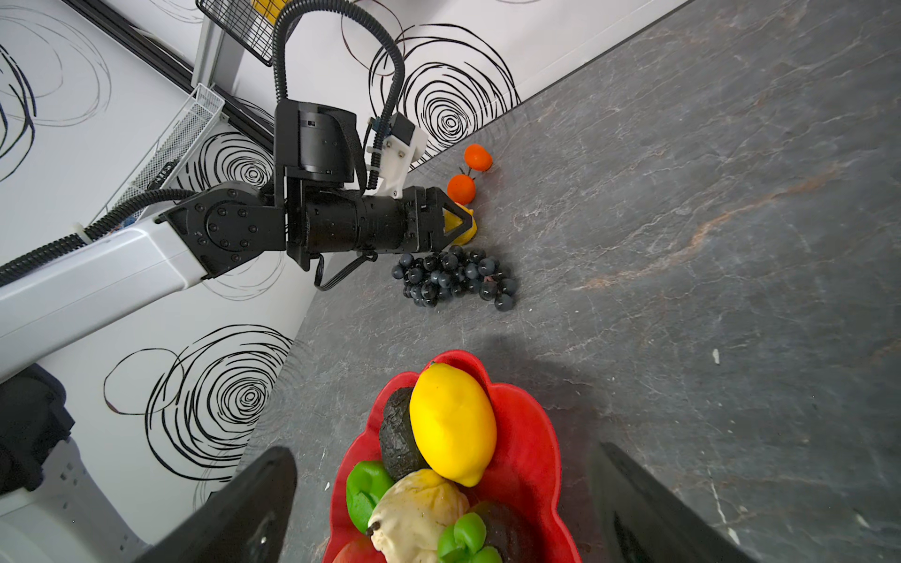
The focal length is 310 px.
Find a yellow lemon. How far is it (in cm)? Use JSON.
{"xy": [452, 415], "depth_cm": 23.9}
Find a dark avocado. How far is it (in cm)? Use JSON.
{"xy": [401, 458], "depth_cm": 27.4}
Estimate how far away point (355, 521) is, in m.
0.279
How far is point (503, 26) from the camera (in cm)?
47.3
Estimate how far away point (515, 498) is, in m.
0.241
